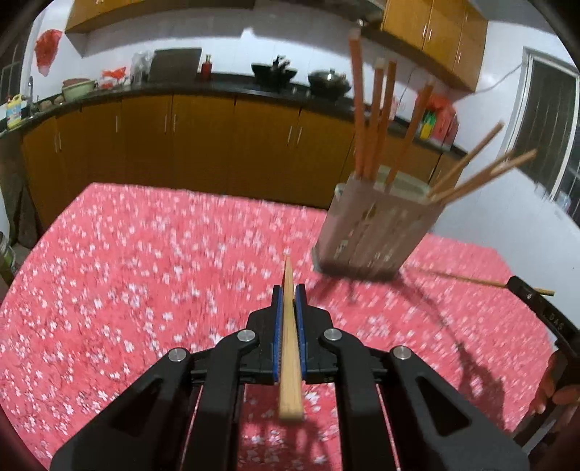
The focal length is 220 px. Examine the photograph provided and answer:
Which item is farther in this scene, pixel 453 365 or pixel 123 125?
pixel 123 125

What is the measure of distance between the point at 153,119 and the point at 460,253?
1561 mm

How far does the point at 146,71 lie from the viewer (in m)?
1.13

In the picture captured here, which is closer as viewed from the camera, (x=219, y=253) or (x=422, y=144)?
(x=219, y=253)

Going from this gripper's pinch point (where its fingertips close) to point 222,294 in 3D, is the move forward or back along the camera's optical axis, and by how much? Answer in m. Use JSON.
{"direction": "forward", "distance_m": 0.105}

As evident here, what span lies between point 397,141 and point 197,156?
4.347 ft

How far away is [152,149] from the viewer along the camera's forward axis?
1135mm

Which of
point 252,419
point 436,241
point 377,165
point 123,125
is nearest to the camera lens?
point 252,419

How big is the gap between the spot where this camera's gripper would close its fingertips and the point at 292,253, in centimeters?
18.5

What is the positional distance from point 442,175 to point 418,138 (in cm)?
45.0

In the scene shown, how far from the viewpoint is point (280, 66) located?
3.514ft

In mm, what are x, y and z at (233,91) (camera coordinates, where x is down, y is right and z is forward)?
(-792, -305, 1020)

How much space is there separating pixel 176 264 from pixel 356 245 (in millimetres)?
223

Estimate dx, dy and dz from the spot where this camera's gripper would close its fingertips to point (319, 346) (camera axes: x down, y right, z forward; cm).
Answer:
(0.4, 1.1, -6.0)

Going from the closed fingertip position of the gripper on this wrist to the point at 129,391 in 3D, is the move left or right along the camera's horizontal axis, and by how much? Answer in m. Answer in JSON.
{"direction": "left", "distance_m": 0.046}

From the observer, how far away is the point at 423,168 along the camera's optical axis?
4.815ft

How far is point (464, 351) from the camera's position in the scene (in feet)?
0.73

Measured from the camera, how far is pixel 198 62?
1.21 m

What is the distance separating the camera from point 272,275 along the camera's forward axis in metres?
0.28

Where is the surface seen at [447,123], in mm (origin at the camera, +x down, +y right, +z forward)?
(-972, 1375, 1395)

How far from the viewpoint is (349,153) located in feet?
4.44

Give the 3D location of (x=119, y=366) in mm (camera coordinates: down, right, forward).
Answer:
(121, -158, 134)

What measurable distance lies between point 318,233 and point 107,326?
0.33m

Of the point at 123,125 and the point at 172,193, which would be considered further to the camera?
the point at 123,125

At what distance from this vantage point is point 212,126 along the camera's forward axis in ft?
3.71

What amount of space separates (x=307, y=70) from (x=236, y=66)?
0.56 metres

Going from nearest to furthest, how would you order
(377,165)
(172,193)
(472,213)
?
(377,165)
(172,193)
(472,213)
